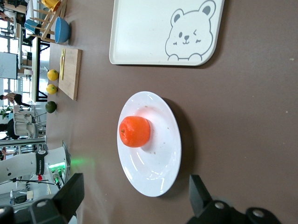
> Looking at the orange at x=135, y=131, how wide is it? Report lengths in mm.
The orange at x=135, y=131 has a width of 71 millimeters.
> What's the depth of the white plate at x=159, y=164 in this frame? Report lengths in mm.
Measured from the camera, the white plate at x=159, y=164 is 399 millimeters away.
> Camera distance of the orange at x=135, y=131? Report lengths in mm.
From where the picture was taken, the orange at x=135, y=131 is about 395 millimeters away.
